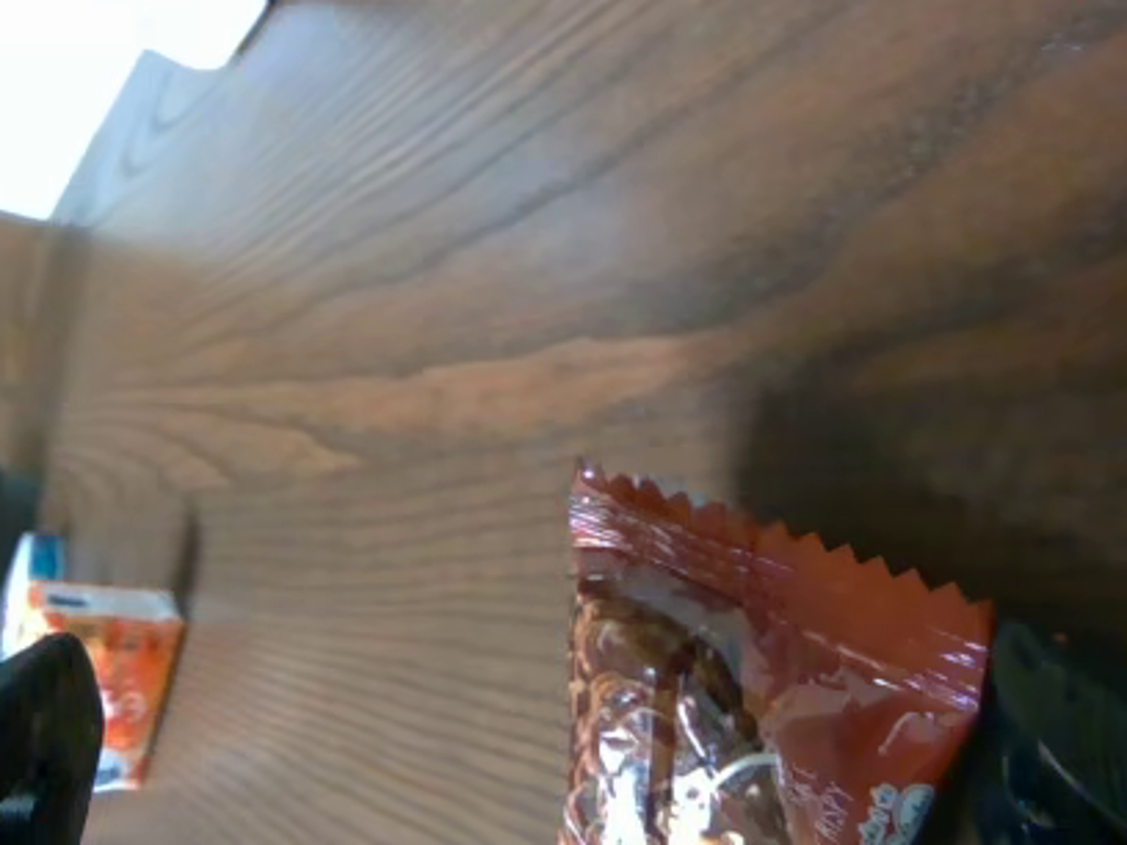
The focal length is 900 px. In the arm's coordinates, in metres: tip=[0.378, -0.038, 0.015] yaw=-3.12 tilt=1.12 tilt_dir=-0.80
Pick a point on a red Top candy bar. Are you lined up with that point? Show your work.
Red Top candy bar: at (774, 700)
Spot straight below the gripper: (607, 691)
Offset right in the image ≈ 0.016 m
Offset up in the image ≈ 0.000 m
Image right, in the arm's axes = (cos(yaw), sin(yaw)) = (cos(-3.12), sin(-3.12)) = (-1.000, -0.022)
Image up, in the arm's axes = (-sin(yaw), cos(yaw)) = (0.022, -1.000)
Move = offset right × image right + offset up × image up = 0.016 × (-1.000, -0.022) + 0.000 × (0.022, -1.000) = (-0.016, 0.000) m
New position = tip + move = (0.378, -0.038) + (-0.016, 0.000) = (0.362, -0.038) m
Distance to move = √((-0.016)² + 0.000²) = 0.016 m
Lined up (within 0.02 m)? 0.016 < 0.02, so yes
